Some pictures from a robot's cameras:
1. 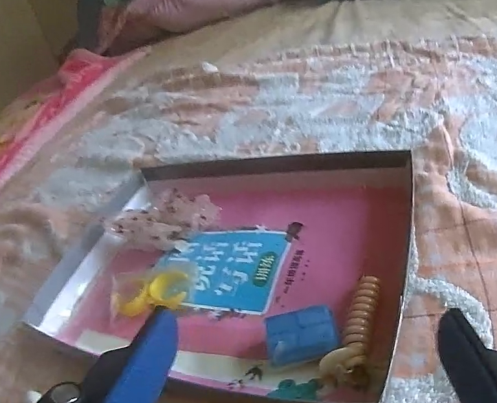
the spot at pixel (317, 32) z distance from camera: 83.6 cm.
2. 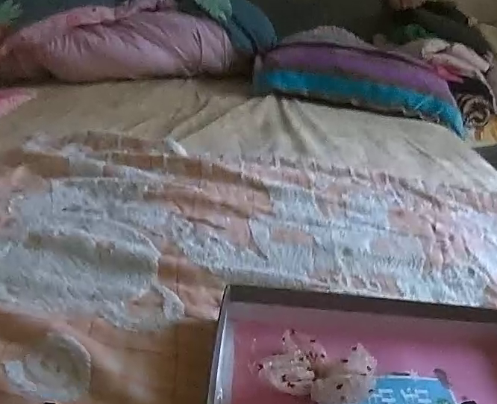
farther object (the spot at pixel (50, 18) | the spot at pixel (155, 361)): The spot at pixel (50, 18).
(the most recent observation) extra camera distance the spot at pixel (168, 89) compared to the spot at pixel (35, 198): 63.4 cm.
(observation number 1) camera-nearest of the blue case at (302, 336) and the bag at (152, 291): The blue case.
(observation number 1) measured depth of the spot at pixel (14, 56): 234.1 cm.
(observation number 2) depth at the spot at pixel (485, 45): 169.6 cm.
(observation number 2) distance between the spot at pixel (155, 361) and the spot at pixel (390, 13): 195.9 cm.
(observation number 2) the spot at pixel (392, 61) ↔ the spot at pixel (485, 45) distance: 78.1 cm.
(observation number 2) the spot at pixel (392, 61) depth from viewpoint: 124.9 cm.
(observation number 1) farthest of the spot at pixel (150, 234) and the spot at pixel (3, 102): The spot at pixel (3, 102).
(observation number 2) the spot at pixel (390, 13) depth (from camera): 188.5 cm.
